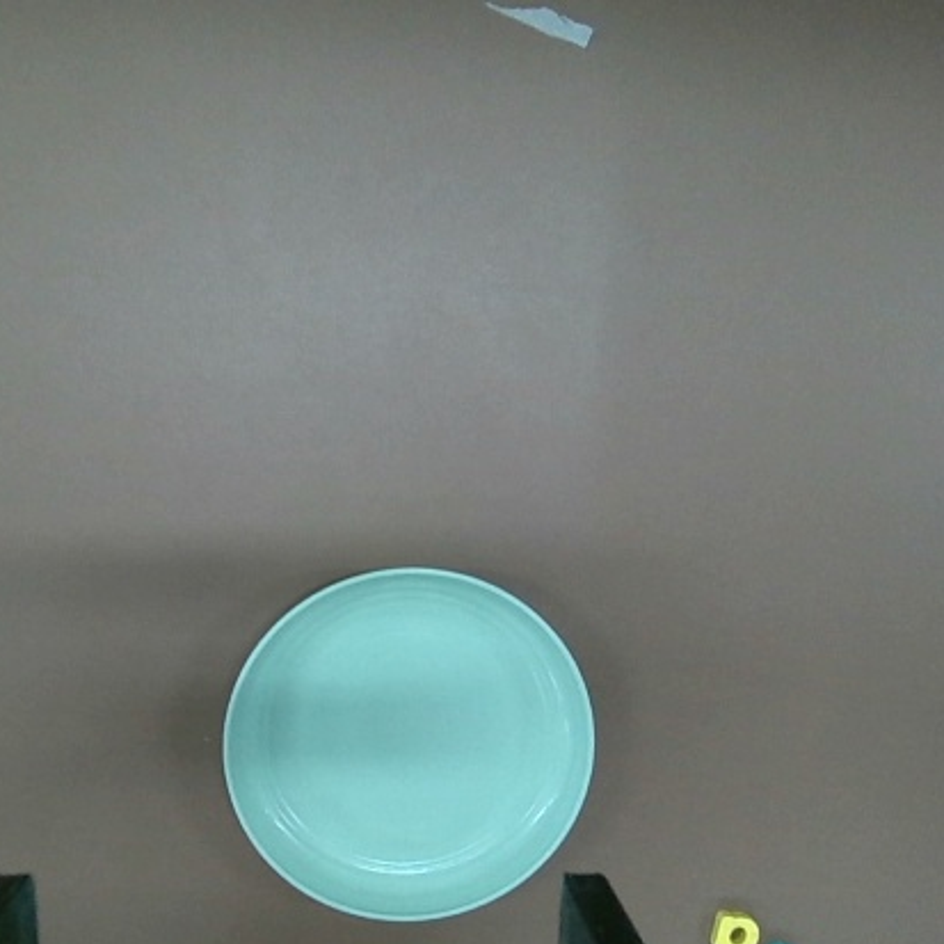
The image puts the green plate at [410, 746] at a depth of 49.4 cm.
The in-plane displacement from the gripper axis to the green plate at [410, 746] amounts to 4.0 cm to the right and 7.1 cm down.
